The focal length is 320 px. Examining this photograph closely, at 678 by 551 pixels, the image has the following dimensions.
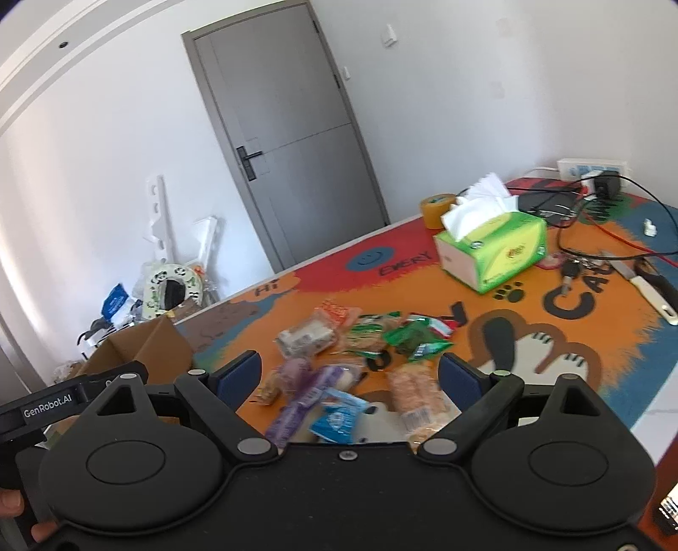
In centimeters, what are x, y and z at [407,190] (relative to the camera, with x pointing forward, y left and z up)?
(169.3, -33.0, 49.4)

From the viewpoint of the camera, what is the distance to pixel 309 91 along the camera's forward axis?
5.827 feet

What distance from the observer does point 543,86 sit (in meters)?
0.564

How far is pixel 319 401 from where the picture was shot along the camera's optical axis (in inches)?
10.70

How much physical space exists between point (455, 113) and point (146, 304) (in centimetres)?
182.7

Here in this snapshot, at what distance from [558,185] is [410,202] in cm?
114.9

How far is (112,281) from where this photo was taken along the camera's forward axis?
178.2 centimetres

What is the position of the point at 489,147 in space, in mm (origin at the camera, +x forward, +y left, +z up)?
(897, -459, 431)

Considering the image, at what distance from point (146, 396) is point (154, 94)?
2.206 metres

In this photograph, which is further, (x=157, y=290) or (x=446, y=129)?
(x=157, y=290)

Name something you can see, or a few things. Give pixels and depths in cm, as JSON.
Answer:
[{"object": "snacks", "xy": [322, 385], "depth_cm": 28.6}]

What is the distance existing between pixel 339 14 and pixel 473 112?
1.117 meters

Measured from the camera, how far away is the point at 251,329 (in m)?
0.505

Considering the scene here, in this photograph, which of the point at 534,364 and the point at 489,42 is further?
the point at 489,42

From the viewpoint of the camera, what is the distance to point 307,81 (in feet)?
5.734

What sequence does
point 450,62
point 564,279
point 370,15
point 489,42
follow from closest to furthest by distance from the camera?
point 564,279, point 489,42, point 450,62, point 370,15

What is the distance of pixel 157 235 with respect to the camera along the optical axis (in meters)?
1.702

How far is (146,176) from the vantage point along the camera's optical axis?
165.4cm
